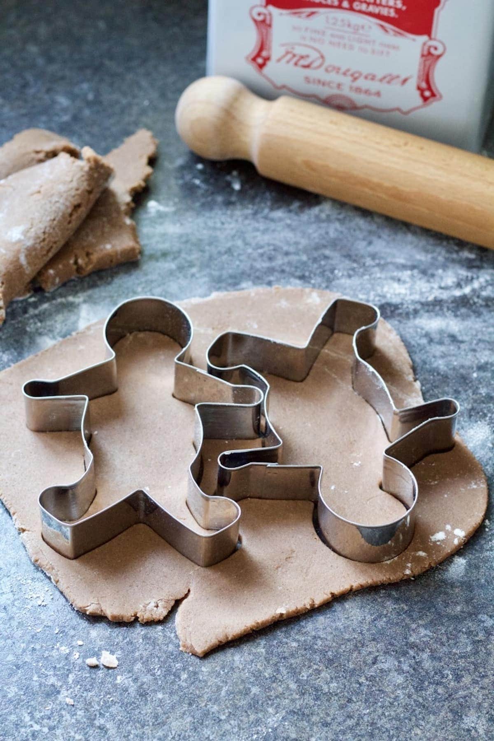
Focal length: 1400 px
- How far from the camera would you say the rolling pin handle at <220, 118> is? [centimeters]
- About 75.2 cm from the camera.
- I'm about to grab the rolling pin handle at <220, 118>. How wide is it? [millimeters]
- I'd put it at 45 mm.
